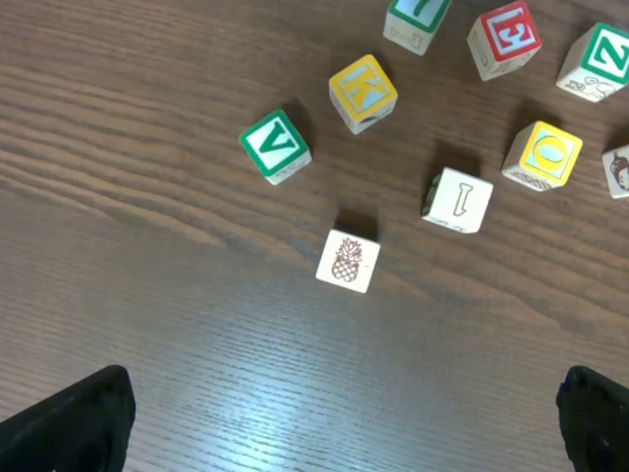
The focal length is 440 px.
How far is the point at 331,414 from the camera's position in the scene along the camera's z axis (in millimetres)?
280

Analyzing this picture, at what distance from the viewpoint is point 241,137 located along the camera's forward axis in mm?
256

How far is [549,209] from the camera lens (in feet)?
0.90

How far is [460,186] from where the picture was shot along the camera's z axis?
24.7cm

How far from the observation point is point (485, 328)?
27.4 cm

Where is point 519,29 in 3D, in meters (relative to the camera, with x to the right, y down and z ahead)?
(0.119, -0.120, 0.246)

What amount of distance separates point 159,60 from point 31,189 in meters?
0.12

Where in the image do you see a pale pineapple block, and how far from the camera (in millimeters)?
[350,258], 251 millimeters

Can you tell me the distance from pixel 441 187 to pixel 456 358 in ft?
0.36

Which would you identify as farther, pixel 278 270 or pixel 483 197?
pixel 278 270

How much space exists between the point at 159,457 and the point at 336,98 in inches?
9.89

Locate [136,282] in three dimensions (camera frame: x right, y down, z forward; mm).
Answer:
(-114, 30, 290)

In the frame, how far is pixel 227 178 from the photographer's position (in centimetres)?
28.7

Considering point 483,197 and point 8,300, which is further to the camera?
point 8,300

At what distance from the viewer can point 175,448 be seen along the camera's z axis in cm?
28.6

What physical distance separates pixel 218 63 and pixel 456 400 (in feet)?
0.87

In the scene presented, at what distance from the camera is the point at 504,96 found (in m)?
0.28
